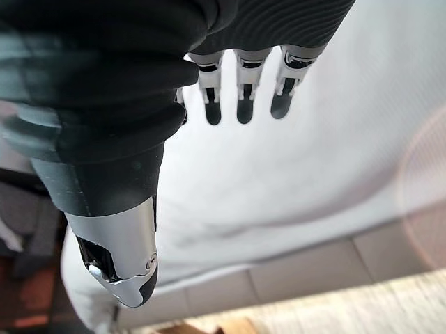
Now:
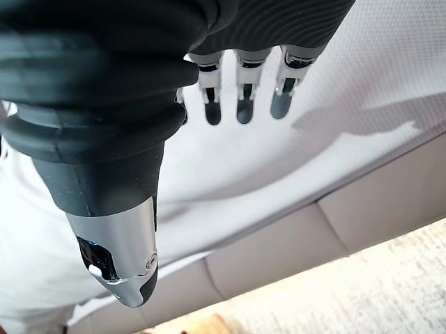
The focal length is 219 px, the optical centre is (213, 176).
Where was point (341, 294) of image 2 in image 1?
[365, 318]
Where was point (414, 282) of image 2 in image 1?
[433, 316]
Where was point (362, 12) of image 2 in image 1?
[397, 129]
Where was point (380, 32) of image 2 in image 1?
[409, 142]
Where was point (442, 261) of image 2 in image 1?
out of view
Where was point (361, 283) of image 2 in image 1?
[385, 311]
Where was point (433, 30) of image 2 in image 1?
out of view
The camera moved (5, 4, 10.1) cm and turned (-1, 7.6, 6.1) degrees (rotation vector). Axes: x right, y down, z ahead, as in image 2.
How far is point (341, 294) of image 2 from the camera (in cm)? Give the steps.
In image 1: (365, 318)
Lens distortion: small
Without the rotation = (365, 318) rotated by (1, -7.6, -6.1) degrees = (336, 288)
Parallax in y = 288 - 294 = -6 px, too small to triangulate
Depth by eye ≈ 44.4 cm
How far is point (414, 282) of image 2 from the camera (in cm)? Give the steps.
In image 1: (433, 316)
Lens distortion: too large to triangulate
Depth by eye ≈ 38.2 cm
